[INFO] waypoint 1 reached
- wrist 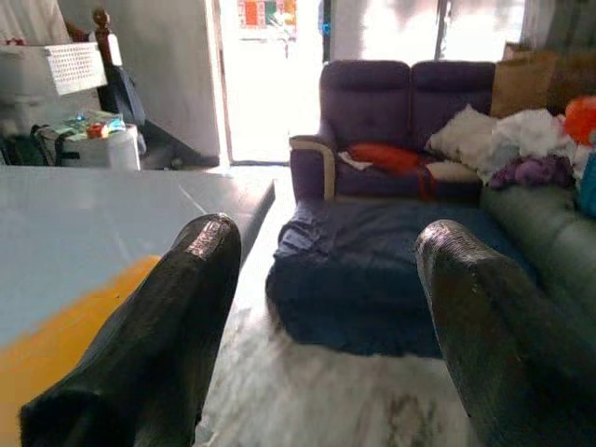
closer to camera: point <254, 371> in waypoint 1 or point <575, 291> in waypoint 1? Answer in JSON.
{"value": "point <575, 291> in waypoint 1"}
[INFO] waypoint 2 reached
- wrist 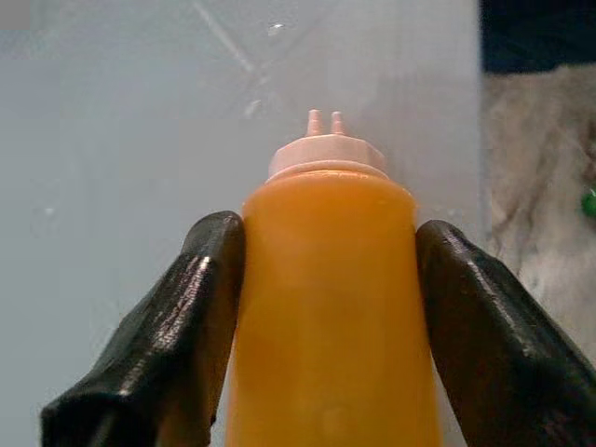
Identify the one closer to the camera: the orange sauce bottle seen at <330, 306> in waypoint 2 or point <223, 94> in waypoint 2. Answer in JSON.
{"value": "orange sauce bottle seen at <330, 306> in waypoint 2"}
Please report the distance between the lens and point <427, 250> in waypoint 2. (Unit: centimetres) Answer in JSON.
{"value_cm": 8.8}
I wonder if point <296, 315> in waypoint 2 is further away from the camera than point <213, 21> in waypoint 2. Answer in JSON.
{"value": false}
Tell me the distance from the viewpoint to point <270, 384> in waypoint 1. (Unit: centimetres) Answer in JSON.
{"value_cm": 104.5}
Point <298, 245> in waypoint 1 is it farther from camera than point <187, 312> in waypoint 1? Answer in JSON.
{"value": true}
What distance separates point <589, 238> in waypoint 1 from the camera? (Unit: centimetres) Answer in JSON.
{"value_cm": 90.8}
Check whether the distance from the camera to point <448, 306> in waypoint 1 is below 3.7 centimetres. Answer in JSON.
{"value": false}
